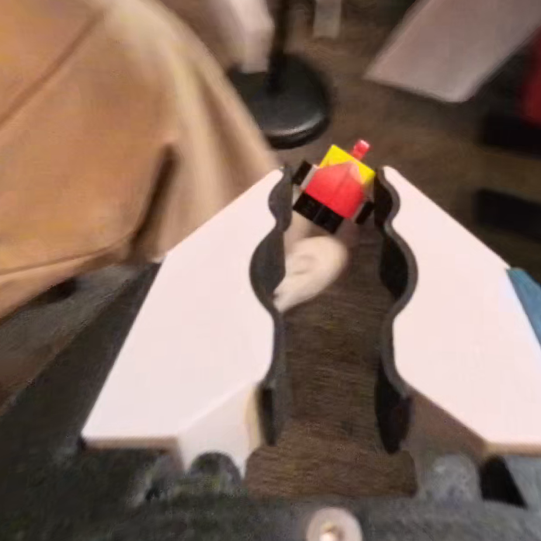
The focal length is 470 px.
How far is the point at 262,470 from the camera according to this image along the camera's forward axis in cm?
75.5

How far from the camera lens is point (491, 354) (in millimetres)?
73

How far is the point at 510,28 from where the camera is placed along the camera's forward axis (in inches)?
27.01

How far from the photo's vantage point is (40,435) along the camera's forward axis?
7.2cm

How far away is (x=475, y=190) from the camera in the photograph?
917mm

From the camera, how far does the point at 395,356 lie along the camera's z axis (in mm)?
75

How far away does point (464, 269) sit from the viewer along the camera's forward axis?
0.089 metres

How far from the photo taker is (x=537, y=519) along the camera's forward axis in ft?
0.169
